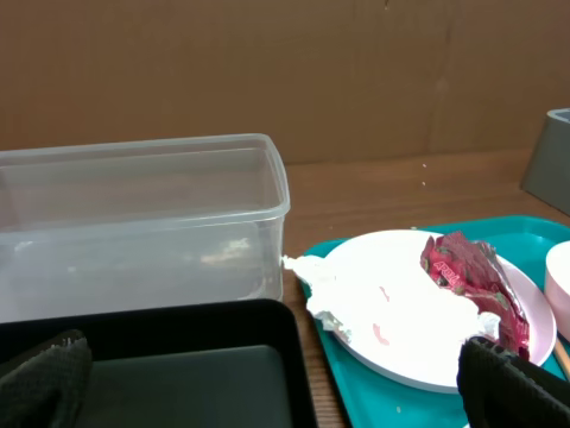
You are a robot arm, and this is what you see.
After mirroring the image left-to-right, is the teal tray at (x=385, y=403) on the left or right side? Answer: left
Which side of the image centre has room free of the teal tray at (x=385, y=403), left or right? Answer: left
